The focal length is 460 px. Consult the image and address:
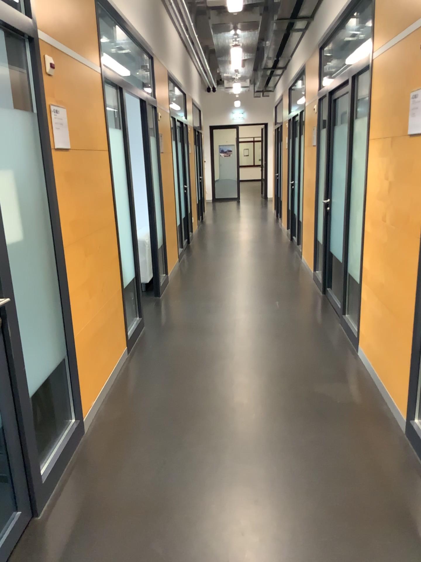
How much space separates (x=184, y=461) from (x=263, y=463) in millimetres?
404

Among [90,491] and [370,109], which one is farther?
[370,109]

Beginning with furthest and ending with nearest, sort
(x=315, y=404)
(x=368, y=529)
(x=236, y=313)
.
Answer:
(x=236, y=313)
(x=315, y=404)
(x=368, y=529)

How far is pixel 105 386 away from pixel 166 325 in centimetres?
131

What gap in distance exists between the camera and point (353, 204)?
3699 millimetres

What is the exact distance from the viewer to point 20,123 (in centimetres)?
205

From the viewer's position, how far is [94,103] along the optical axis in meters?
2.85

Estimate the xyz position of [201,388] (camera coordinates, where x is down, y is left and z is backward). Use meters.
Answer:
(0.77, 0.05, -3.14)

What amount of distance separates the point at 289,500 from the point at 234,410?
808mm

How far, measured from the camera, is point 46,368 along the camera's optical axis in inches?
88.9

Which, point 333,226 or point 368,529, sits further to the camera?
point 333,226

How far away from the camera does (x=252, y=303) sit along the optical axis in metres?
4.86

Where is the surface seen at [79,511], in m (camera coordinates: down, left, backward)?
(1.05, 0.58, -2.07)

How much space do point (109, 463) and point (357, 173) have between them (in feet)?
8.80

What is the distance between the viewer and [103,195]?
10.1 ft

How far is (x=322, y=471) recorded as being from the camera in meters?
2.27

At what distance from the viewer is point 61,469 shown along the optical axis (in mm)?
2328

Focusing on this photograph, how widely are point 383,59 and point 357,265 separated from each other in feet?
5.08

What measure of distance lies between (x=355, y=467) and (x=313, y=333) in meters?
1.76

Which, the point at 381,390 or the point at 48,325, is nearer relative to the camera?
the point at 48,325

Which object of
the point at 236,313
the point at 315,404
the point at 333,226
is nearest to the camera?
the point at 315,404

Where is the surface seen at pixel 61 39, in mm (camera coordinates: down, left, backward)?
(-1289, 813, -2547)

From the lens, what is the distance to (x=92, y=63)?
2.83 meters
